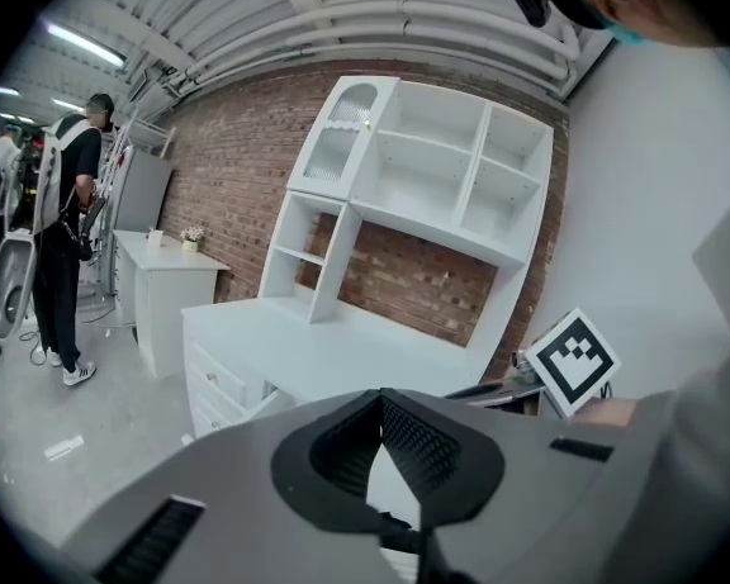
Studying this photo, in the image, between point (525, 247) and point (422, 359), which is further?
point (422, 359)

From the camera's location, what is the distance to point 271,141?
1.08 m

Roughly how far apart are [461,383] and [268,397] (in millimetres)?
650

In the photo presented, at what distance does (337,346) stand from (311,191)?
0.60m

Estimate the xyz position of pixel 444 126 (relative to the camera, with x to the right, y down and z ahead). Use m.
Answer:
(0.394, -0.852, 0.744)

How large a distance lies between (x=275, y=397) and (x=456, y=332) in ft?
2.82

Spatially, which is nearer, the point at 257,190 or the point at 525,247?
the point at 525,247

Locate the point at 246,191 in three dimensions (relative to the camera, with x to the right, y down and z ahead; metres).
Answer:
(-0.854, -0.712, 1.163)

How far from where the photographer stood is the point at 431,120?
0.74m

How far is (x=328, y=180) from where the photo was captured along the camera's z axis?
0.69 m

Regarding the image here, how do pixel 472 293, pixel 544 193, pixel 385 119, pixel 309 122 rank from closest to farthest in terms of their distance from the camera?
pixel 544 193, pixel 385 119, pixel 472 293, pixel 309 122

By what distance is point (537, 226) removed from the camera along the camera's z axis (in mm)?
511

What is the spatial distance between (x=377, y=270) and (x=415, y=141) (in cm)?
61.7

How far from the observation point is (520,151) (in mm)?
646

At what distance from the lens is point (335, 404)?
89mm

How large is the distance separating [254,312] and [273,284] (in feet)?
0.68

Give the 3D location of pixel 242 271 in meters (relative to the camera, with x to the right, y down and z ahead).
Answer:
(-0.854, -0.140, 1.214)

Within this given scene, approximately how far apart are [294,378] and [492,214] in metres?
1.01

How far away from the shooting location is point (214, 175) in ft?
4.09

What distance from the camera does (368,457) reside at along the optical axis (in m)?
0.09

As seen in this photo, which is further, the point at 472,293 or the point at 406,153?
the point at 472,293

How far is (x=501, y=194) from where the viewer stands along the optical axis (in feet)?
2.26

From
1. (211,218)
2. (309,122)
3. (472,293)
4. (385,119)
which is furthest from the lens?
(211,218)
